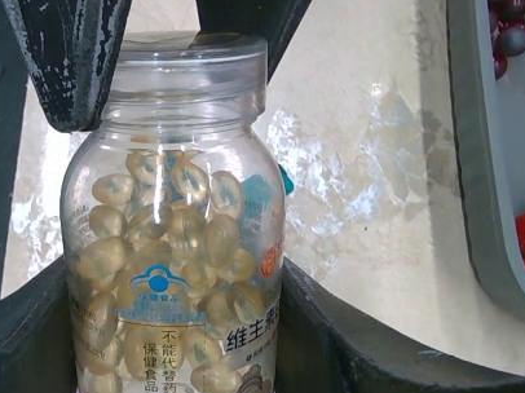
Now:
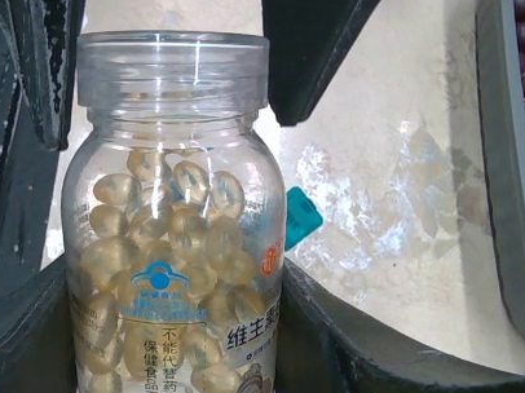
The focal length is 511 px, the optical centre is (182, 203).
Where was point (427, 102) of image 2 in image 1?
[397, 64]
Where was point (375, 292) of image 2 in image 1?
[347, 257]
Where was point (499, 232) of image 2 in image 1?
[468, 193]
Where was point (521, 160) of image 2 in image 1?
[490, 121]
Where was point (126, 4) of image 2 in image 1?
out of view
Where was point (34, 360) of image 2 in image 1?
on the gripper
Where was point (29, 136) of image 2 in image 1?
out of view
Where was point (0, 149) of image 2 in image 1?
out of view
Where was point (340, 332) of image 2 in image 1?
on the gripper
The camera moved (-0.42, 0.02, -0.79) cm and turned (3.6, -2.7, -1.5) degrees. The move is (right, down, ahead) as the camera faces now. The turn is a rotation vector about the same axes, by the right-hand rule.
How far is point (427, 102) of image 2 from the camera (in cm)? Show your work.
Same point in image 1: (397, 64)
Lens distortion: small
Without the rotation = (397, 64) rotated by (-3.6, 2.7, 1.5) degrees = (426, 101)
Parallax in x = 426 − 427 = -1 px, too small to triangulate
Depth by eye ≈ 38.7 cm
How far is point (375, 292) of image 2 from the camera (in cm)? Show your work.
Same point in image 1: (347, 257)
Lens distortion: small
Without the rotation = (347, 257) rotated by (-3.6, 2.7, 1.5) degrees = (374, 296)
Parallax in y = 296 − 292 = 4 px, too small to triangulate
Depth by eye ≈ 33.9 cm
